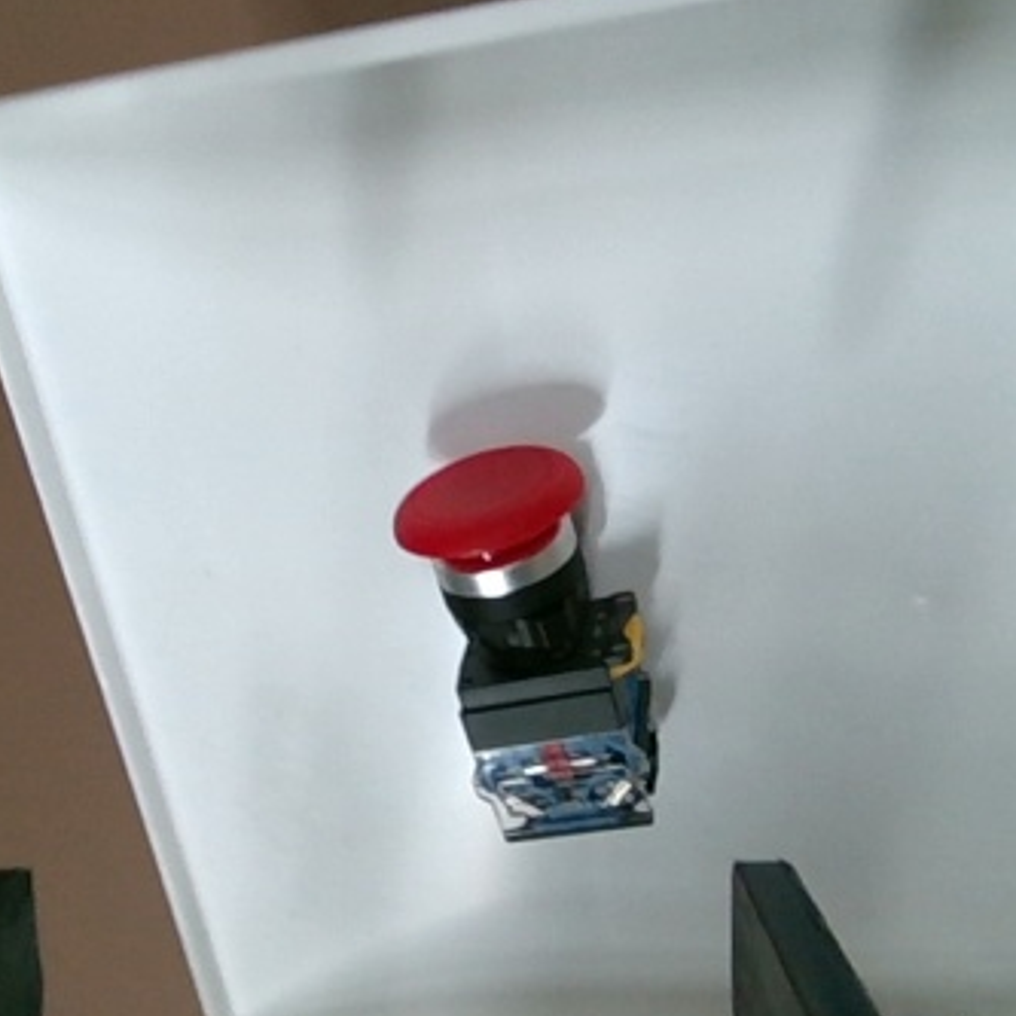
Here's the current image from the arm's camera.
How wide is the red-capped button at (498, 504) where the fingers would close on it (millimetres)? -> 38 millimetres
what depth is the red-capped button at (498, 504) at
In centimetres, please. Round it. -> 22 centimetres
